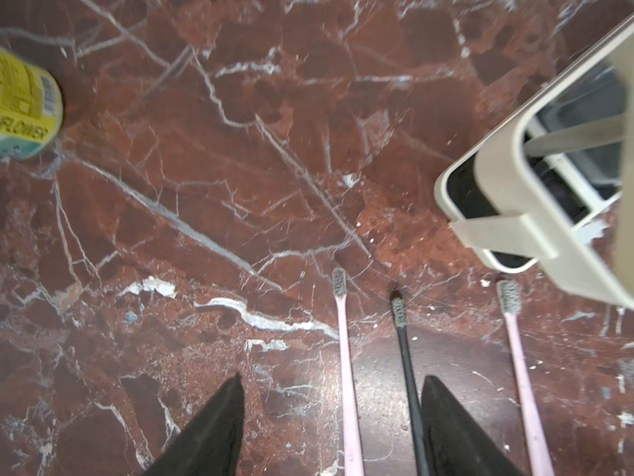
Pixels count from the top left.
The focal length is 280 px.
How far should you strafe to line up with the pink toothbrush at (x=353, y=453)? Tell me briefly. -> For the pink toothbrush at (x=353, y=453): 17 mm to the right.
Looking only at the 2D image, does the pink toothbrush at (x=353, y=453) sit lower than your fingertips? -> Yes.
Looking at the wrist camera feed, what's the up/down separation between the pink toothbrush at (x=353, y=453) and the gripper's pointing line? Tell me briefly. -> Should be 153 mm down.
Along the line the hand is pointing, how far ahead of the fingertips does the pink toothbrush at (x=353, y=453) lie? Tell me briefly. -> 59 mm from the fingertips.
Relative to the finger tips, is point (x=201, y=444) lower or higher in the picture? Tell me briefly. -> In the picture, point (x=201, y=444) appears lower than the finger tips.
